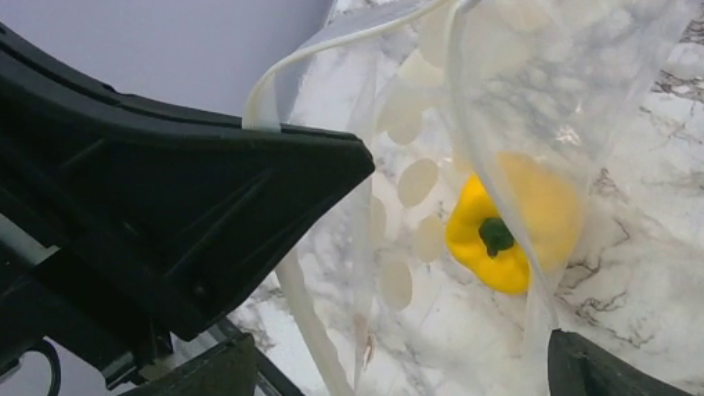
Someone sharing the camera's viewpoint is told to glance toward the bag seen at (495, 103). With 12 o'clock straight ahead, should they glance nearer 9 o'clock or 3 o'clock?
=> 3 o'clock
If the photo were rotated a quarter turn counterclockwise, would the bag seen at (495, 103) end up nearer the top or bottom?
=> top
